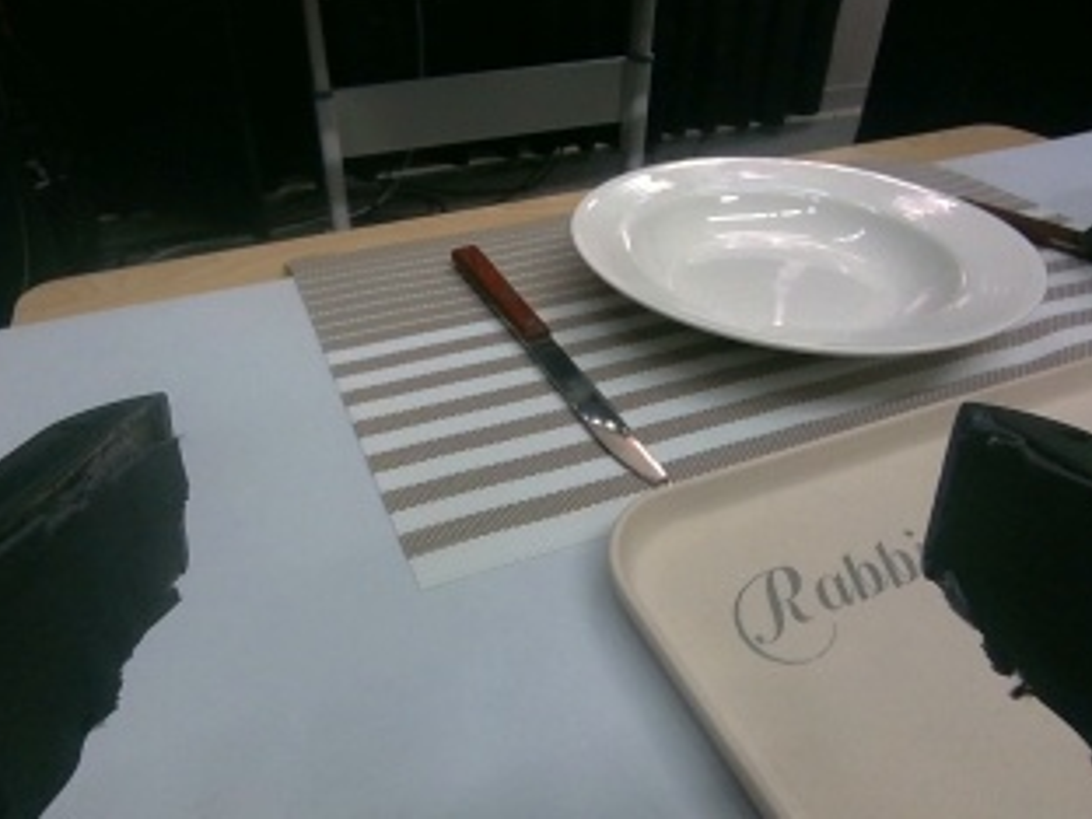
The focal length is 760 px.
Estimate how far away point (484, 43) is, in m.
1.909
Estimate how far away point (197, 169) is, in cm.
165.2
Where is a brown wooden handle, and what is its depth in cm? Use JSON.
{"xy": [474, 267], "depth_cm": 40.2}
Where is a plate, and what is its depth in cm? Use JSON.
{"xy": [810, 257], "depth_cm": 40.6}
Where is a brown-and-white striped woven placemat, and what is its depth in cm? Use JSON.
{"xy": [502, 484], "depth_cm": 28.0}
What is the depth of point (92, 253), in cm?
172.4
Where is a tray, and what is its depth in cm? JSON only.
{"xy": [862, 715], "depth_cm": 20.0}
